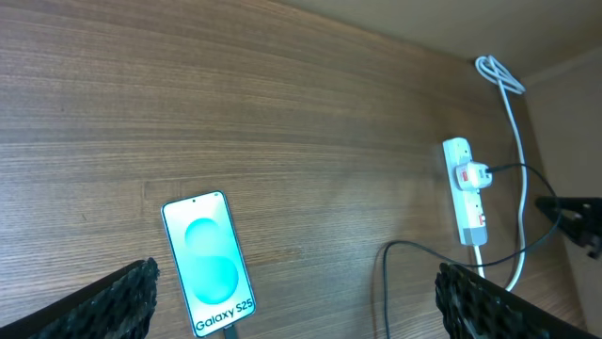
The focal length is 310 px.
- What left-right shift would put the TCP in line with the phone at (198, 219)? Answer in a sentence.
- The side-to-side move that centers the gripper on the phone at (198, 219) is 4.5 inches left.
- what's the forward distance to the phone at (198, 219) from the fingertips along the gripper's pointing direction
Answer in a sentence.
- The phone at (198, 219) lies ahead of the gripper tips, along the gripper axis, by 8.1 inches.
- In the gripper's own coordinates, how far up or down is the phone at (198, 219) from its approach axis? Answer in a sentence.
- The gripper's vertical error to the phone at (198, 219), expressed in its own frame, is 4.9 inches down.
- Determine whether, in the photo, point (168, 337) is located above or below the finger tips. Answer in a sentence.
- In the photo, point (168, 337) is below the finger tips.
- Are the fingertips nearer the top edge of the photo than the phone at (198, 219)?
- No.
